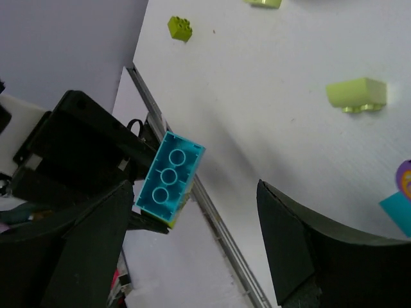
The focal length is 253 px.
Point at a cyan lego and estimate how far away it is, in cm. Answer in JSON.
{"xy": [170, 178], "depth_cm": 19.5}
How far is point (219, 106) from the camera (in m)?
0.397
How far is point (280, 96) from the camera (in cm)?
30.7
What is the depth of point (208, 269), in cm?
45.5
